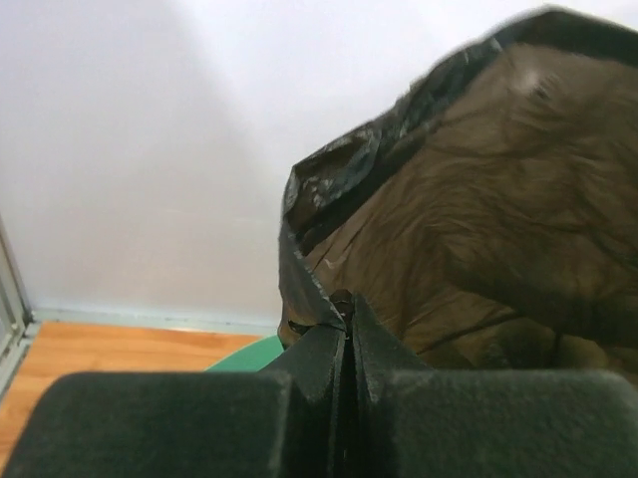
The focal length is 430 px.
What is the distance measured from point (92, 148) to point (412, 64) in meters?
0.423

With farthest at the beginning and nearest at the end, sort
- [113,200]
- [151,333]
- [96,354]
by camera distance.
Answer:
[151,333], [96,354], [113,200]

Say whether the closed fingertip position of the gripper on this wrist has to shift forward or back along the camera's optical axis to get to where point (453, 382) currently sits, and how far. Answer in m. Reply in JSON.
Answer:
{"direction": "back", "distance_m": 0.116}

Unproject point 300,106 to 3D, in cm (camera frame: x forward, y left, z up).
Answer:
(55.4, 2.3, 17.0)

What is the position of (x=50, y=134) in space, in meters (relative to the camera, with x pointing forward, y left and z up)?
(0.561, 0.335, 0.130)

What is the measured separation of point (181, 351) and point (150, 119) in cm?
38.8

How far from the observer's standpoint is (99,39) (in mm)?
493

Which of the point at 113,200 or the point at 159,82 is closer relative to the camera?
the point at 159,82

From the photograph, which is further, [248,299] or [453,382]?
[248,299]

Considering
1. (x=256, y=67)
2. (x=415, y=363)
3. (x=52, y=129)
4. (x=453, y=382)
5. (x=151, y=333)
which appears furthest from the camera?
(x=151, y=333)

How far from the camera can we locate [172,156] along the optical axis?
588mm

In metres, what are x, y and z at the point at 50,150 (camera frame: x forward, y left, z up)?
(0.575, 0.343, 0.113)

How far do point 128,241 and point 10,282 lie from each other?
199 millimetres

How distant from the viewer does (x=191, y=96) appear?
0.538 metres

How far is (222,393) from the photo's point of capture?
3.4 centimetres

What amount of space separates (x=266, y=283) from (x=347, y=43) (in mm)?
411

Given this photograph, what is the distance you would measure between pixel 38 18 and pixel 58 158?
17.0 cm

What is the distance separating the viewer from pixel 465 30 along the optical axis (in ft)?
1.657

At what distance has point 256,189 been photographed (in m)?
0.629

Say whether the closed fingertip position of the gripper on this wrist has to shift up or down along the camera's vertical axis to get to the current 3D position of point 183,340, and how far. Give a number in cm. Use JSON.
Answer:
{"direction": "down", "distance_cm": 15.5}

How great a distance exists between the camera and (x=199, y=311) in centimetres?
78.3

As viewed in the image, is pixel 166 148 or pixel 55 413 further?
pixel 166 148

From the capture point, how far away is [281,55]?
20.18 inches

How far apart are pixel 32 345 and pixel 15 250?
0.492 feet

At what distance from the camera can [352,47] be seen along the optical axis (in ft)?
1.677

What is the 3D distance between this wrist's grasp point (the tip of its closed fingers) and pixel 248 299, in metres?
0.643

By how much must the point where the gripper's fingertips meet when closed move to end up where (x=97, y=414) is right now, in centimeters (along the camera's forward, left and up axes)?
(-11.5, 2.7, 0.7)
